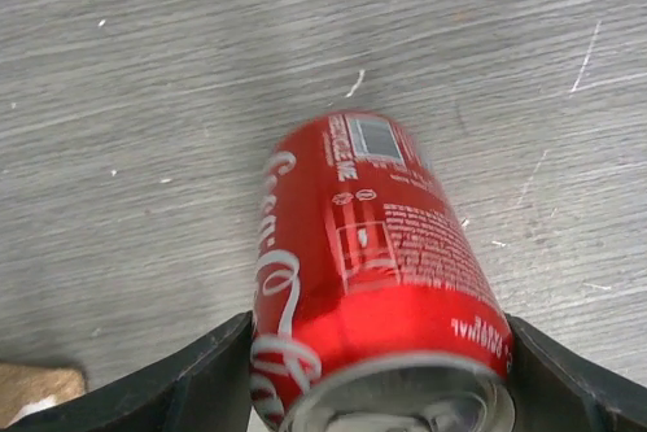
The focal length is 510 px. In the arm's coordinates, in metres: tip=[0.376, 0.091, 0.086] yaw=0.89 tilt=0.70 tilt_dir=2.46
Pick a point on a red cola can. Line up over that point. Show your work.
Red cola can: at (366, 312)
Spot straight below the gripper: (378, 326)
Gap right in the image ≈ -0.002 m
Gap up in the image ≈ 0.014 m
Image right, in the arm's axes = (cos(yaw), sin(yaw)) = (cos(0.89), sin(0.89)) = (0.629, 0.777)
Image up, in the arm's axes = (-sin(yaw), cos(yaw)) = (-0.777, 0.629)
Move = gap right · image right + gap up · image up = -0.002 · (0.629, 0.777) + 0.014 · (-0.777, 0.629) = (-0.012, 0.007) m
New position = tip + move = (0.376, 0.091) + (-0.012, 0.007) = (0.364, 0.098) m
Distance to move = √((-0.012)² + 0.007²) = 0.014 m
Lined up to begin with (within 0.02 m)? 0.014 < 0.02, so yes
